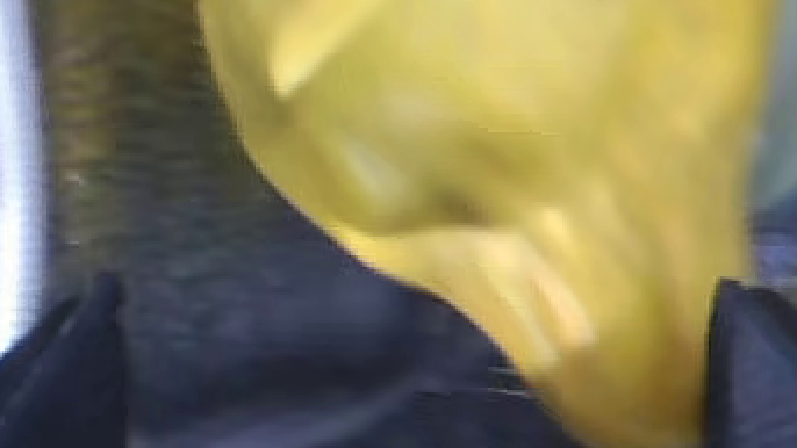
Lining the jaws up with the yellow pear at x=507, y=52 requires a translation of 10mm right and 34mm up.
